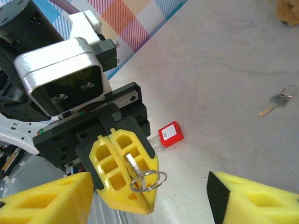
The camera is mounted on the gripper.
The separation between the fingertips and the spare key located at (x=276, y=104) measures 30.2 cm.
